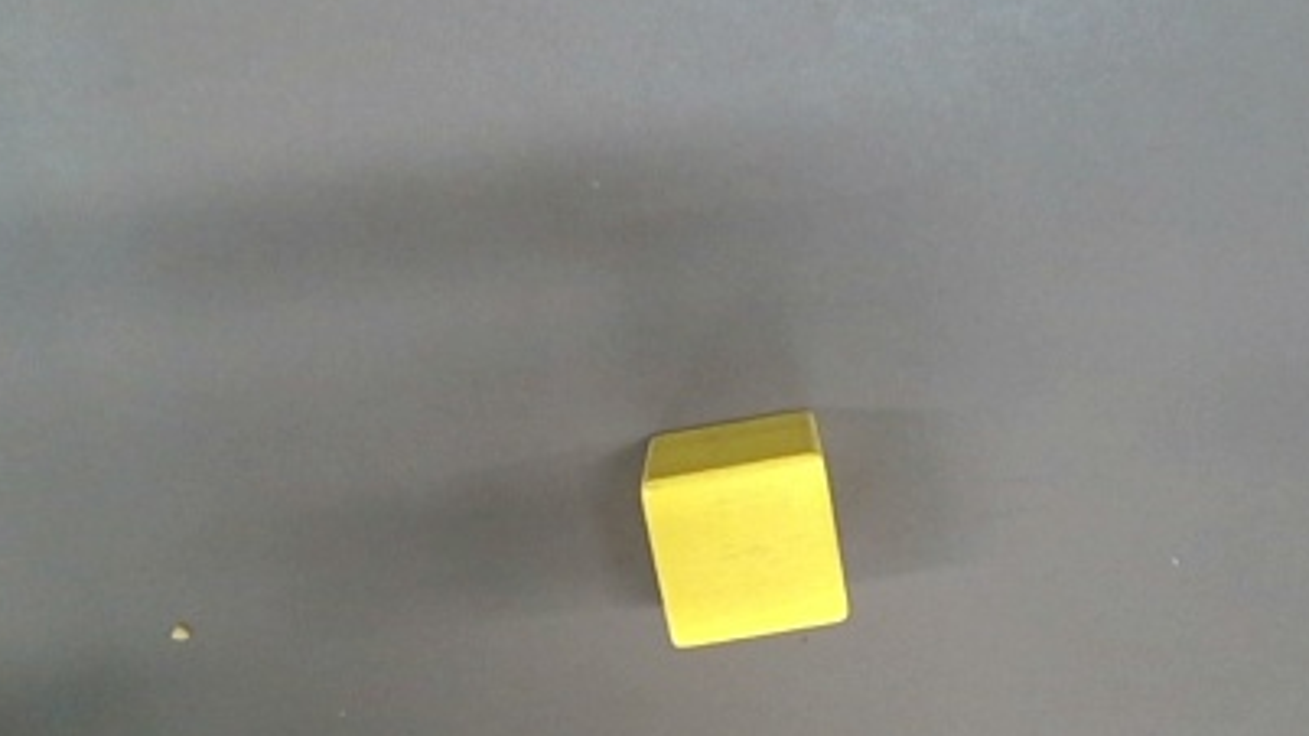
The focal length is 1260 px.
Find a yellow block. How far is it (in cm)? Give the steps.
Location: (740, 522)
Opposite edges: (723, 423), (760, 635)
Apparent size = √((760 − 723)² + (635 − 423)²) = 215 px
True size ≈ 6.2 cm
Depth = focal length × true size ÷ apparent size = 1260 × 6.2 ÷ 215 = 36.3 cm
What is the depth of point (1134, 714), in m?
0.407
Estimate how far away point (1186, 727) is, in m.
0.408
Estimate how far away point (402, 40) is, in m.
0.353
